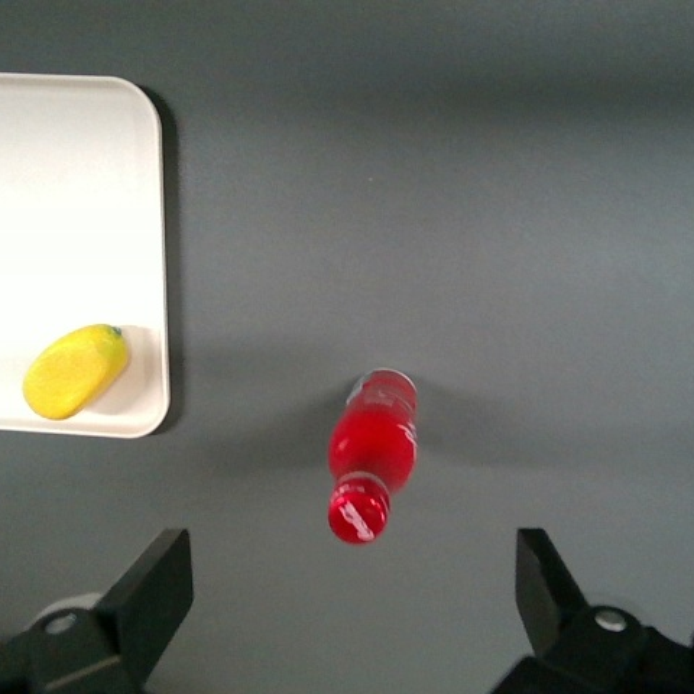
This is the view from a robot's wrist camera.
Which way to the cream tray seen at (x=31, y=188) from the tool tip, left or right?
left
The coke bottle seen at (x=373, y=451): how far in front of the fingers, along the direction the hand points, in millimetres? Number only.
139
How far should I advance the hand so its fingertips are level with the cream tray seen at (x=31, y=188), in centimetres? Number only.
27.5
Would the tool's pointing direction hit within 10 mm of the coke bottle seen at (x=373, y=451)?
Nope
